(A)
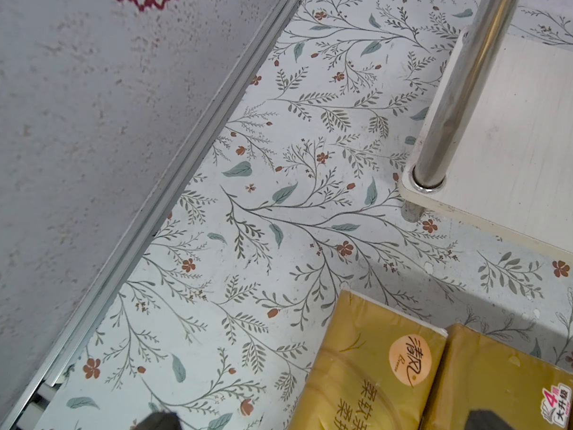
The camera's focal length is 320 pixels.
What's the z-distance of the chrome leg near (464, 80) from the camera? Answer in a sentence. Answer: Measured from the camera, the chrome leg near (464, 80) is 179 millimetres away.
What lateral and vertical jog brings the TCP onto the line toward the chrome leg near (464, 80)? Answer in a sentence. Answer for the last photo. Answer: The end effector points straight at the chrome leg near (464, 80) after shifting 75 millimetres to the right and 86 millimetres up.
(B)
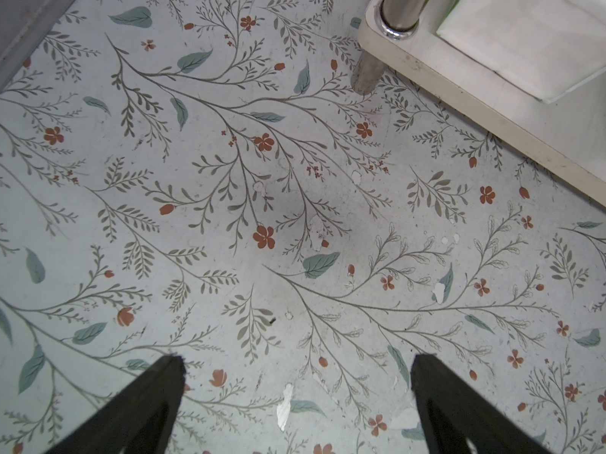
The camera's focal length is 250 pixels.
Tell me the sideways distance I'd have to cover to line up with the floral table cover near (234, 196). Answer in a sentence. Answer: To be in line with the floral table cover near (234, 196), the fingertips should slide 57 millimetres to the left.
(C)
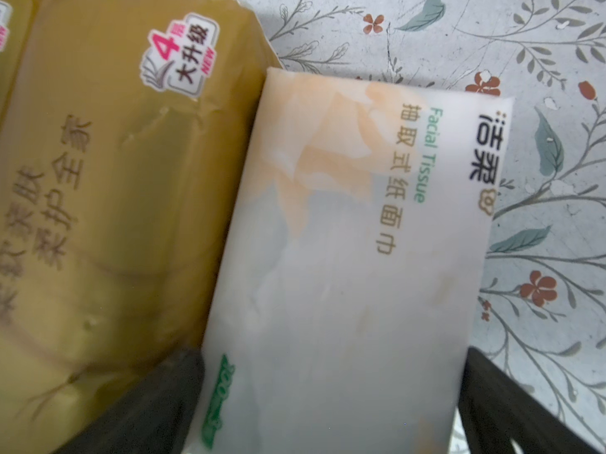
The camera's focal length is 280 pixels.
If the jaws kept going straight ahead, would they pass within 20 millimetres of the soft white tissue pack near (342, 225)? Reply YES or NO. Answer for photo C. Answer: NO
